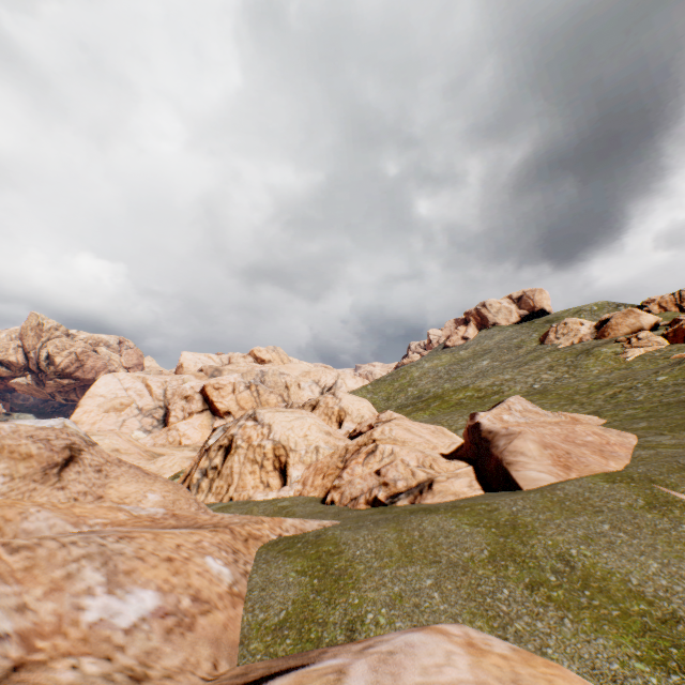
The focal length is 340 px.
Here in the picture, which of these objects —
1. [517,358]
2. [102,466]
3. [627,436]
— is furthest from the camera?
[517,358]

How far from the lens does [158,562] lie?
4.82 meters

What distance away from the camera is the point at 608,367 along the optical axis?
47.9 m

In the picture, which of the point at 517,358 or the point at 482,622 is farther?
the point at 517,358

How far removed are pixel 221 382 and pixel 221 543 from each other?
242 feet

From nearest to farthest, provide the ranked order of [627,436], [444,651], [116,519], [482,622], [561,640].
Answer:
[444,651] < [561,640] < [482,622] < [116,519] < [627,436]

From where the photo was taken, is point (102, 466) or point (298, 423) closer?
point (102, 466)

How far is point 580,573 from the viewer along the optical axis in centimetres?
449

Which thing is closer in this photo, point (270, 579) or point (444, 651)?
point (444, 651)

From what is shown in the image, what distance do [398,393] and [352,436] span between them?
5355cm

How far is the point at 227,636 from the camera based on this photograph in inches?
163

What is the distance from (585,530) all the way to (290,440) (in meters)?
18.6

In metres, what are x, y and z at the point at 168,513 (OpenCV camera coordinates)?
(-3.95, 3.88, 7.78)

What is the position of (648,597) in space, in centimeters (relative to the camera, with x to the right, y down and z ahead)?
(352, 294, 394)

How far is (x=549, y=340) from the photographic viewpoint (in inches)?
3063

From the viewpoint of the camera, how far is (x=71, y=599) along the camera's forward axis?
3.71m

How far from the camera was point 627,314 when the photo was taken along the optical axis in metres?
63.0

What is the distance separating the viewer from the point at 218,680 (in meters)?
3.35

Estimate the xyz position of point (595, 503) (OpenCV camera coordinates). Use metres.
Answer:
(4.56, 2.90, 6.16)

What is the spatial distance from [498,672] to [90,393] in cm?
9239

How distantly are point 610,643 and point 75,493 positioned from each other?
1265 cm

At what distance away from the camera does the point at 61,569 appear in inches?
158

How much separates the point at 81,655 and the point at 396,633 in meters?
3.10
